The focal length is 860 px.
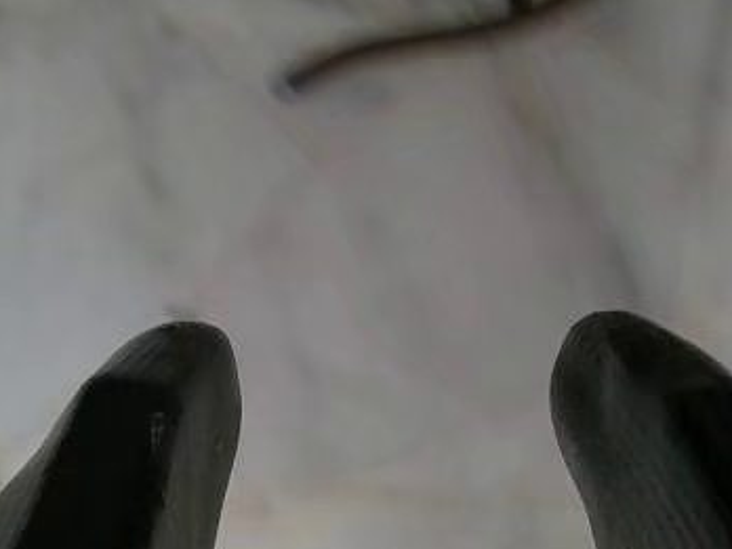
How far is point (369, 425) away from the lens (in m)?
0.695

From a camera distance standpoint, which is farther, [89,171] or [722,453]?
[89,171]

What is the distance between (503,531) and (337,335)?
0.208 m

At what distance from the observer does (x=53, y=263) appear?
79.1cm

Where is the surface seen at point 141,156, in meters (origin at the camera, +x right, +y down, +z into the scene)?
(-0.213, -0.112, 0.809)

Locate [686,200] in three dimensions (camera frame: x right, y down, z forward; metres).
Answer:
(0.280, -0.064, 0.758)

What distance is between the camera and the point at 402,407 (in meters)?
0.697

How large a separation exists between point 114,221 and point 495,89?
1.238 ft

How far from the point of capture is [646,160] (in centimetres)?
77.7

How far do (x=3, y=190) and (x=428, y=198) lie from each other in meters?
0.407

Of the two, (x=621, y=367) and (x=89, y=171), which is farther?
(x=89, y=171)

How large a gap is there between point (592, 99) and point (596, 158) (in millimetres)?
60

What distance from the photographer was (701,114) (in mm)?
788

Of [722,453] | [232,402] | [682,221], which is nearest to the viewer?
[722,453]

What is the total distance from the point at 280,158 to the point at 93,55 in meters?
0.220

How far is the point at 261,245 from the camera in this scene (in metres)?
0.773

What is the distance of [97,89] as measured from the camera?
828mm

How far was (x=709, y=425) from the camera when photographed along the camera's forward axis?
7.2cm

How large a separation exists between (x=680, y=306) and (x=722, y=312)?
3.3 centimetres

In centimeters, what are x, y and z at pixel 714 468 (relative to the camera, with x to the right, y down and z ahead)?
(2.8, 1.5, 6.8)

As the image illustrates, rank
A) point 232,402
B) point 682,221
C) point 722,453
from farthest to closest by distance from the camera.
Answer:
point 682,221 > point 232,402 > point 722,453

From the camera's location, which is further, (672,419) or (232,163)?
(232,163)

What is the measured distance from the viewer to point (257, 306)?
0.751 m
